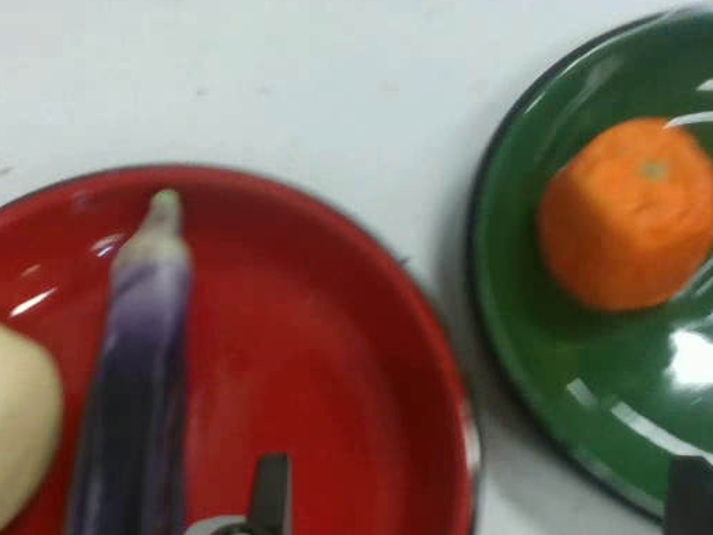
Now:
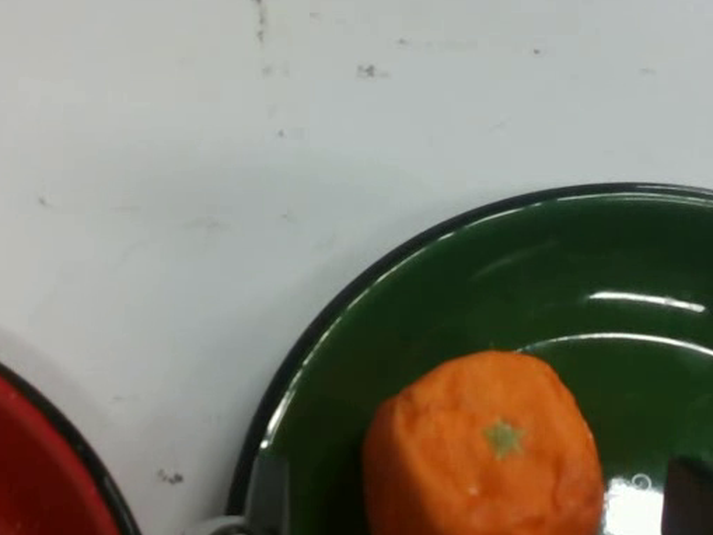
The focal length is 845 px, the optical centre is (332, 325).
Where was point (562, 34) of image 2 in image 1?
out of view
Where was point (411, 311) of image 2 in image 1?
[562, 115]
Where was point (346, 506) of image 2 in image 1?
[533, 251]
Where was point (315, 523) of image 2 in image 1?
[516, 261]
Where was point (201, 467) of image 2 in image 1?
[423, 243]
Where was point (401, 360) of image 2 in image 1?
[557, 152]
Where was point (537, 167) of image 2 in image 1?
[631, 13]
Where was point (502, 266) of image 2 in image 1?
[622, 78]
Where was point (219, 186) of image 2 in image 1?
[397, 55]
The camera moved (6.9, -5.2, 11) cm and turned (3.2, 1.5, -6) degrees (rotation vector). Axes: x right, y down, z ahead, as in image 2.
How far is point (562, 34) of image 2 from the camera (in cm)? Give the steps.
In image 1: out of view, so can't triangulate
Depth by eye ≈ 30.7 cm
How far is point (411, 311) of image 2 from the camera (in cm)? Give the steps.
In image 1: (562, 115)
Lens distortion: small
Without the rotation = (562, 115) rotated by (-3.2, -1.5, 6) degrees = (554, 189)
Disparity in x = 554 - 411 = 143 px
Pixels from centre = 554 - 332 = 222 px
Depth = (focal length · move right - pixels from centre · move ahead) / disparity = (845 · 6.9 - 222 · 11) / 143 = (5830.5 - 2442) / 143 = 3388.5 / 143 = 23.7 cm
